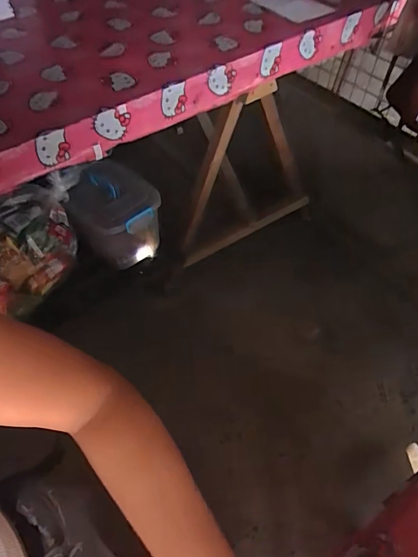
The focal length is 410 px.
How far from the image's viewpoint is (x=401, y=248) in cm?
166.7

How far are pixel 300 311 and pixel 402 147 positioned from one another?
2.225ft

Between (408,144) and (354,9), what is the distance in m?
0.450

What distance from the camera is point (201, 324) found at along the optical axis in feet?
5.815

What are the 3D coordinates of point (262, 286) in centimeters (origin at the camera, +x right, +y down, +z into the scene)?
(22.9, 4.5, 178.4)

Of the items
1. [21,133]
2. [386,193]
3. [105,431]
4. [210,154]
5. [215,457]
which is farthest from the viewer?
[386,193]

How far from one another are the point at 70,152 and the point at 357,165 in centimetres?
113.7

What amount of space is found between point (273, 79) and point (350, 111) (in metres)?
0.599

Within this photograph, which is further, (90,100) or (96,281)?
(96,281)

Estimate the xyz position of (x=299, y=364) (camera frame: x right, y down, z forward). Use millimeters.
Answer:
(375, 368, 1670)

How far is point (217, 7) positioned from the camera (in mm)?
1328

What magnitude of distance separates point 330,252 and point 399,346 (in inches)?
19.26

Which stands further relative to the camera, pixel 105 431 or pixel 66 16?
pixel 66 16

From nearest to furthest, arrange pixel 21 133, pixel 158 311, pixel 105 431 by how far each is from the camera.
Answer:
pixel 105 431, pixel 21 133, pixel 158 311

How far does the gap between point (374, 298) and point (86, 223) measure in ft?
3.906

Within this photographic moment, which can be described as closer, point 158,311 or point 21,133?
point 21,133

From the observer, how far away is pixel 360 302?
1.766m

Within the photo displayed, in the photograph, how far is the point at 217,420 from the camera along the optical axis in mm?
1340

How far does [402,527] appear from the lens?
0.404 meters

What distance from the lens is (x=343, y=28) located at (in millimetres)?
1320

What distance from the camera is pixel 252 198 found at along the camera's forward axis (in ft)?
5.141

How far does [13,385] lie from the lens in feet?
0.846

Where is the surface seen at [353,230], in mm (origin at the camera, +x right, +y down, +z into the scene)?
(583, -178, 1729)
